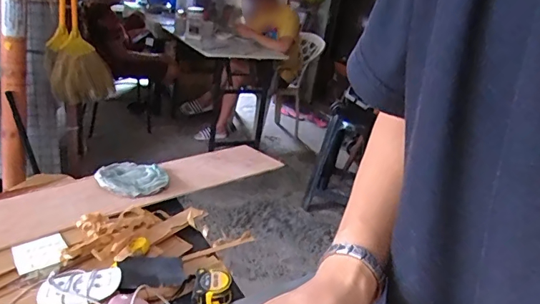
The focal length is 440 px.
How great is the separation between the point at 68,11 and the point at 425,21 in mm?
2191

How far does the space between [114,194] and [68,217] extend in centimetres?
11.4

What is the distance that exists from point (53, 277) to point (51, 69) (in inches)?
64.65

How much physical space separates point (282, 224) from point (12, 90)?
148.2 centimetres

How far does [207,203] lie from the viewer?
2.441m

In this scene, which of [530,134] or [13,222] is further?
[13,222]

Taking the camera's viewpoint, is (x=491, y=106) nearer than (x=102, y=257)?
Yes

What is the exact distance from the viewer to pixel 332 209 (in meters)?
2.528

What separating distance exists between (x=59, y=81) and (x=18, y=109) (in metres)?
0.232

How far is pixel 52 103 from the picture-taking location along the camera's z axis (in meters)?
2.191

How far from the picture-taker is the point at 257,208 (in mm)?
2539

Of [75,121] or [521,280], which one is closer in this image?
[521,280]

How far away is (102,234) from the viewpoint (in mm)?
811

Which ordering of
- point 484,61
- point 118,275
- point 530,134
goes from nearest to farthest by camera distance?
point 530,134, point 484,61, point 118,275

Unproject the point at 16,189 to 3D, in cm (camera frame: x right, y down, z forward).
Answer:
(-55.5, 8.3, 94.8)

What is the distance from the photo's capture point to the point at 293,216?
98.87 inches

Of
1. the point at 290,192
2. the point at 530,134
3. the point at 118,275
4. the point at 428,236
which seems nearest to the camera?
the point at 530,134

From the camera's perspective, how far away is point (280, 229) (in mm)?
2357

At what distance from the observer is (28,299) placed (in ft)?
2.275

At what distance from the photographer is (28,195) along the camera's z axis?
944 mm

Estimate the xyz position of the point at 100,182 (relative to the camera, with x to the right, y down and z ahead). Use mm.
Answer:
(-386, 69, 993)

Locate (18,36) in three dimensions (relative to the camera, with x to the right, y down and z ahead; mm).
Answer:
(-1099, -505, 1900)

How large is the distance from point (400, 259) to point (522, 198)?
0.095 m
